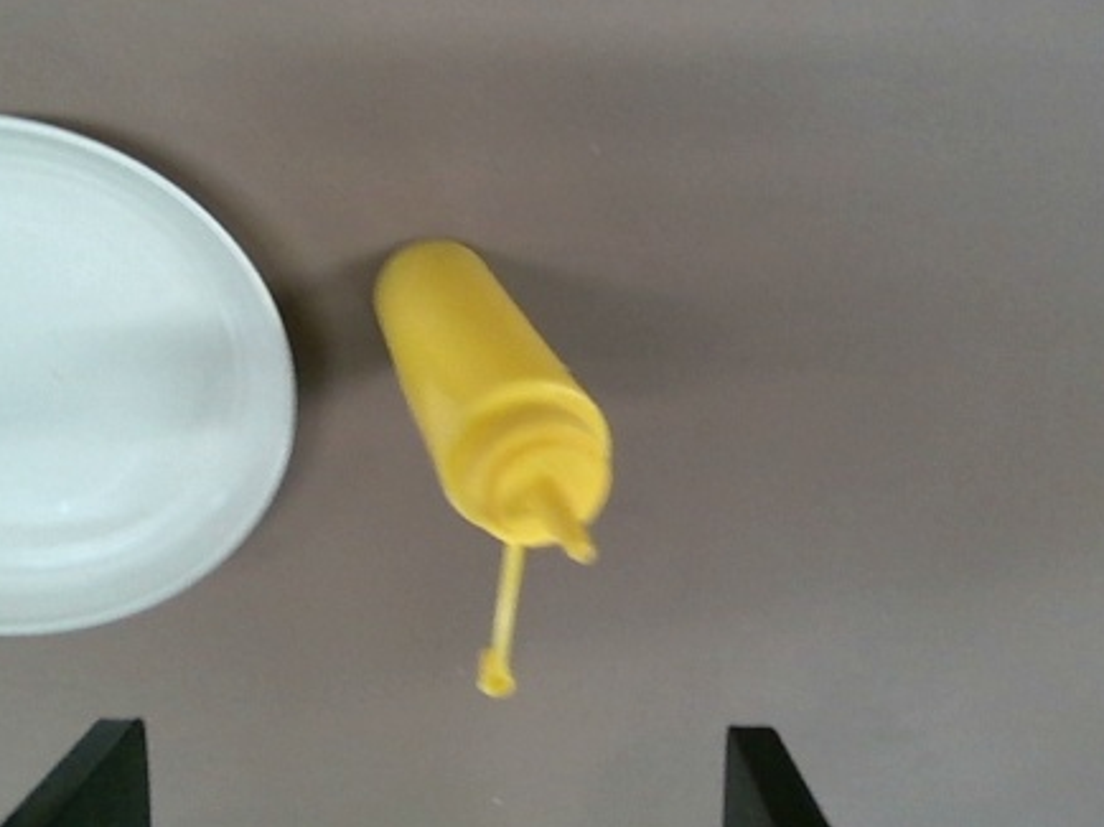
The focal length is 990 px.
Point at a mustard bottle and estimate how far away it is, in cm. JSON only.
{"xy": [489, 395], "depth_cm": 26.6}
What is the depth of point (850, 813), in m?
0.605
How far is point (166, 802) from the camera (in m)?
0.468
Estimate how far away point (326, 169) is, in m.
0.359
